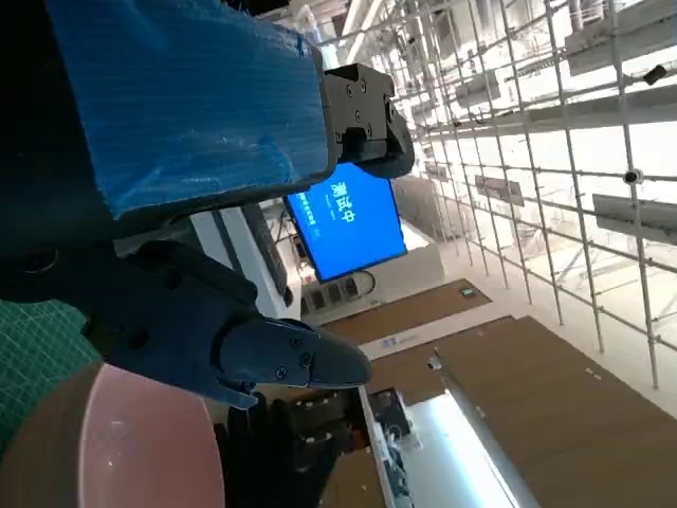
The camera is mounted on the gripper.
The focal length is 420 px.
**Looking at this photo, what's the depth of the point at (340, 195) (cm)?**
137.5 cm.

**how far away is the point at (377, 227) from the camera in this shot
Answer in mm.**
It's roughly 1429 mm from the lens.

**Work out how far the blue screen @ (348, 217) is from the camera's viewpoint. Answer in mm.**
The blue screen @ (348, 217) sits about 1406 mm away.

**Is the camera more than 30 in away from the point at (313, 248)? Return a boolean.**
true

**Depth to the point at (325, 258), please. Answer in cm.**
Around 144.9 cm.

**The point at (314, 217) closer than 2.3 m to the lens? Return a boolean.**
true

